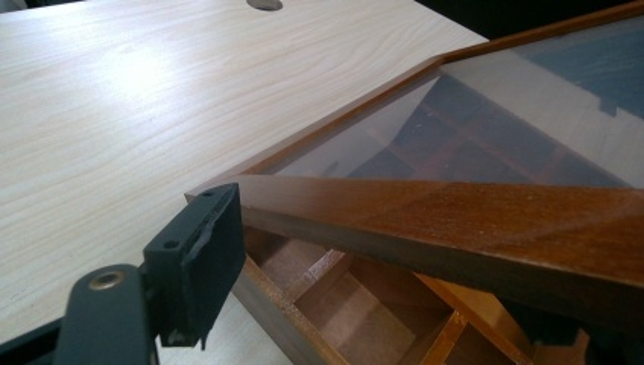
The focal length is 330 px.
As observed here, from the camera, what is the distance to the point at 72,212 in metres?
0.211

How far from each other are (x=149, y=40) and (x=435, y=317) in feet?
1.216

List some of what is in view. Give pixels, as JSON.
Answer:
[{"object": "wooden rail", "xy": [456, 221]}]

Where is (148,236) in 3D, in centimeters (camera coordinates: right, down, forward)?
(-11.2, 3.4, 21.1)

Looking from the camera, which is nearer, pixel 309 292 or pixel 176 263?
pixel 176 263

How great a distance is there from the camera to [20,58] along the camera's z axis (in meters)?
0.293

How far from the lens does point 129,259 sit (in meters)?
0.199

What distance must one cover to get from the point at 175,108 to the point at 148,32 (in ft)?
0.430

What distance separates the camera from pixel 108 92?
28.6 cm

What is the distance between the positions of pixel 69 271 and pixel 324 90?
0.262m

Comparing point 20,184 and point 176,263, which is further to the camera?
point 20,184

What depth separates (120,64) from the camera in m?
0.313

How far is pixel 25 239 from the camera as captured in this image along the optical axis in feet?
0.640

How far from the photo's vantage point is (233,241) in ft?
0.296

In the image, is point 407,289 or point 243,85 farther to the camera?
point 243,85

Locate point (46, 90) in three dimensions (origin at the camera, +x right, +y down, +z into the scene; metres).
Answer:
(-0.231, -0.077, 0.274)

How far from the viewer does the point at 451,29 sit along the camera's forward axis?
512 mm

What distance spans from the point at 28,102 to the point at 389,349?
1.068 feet
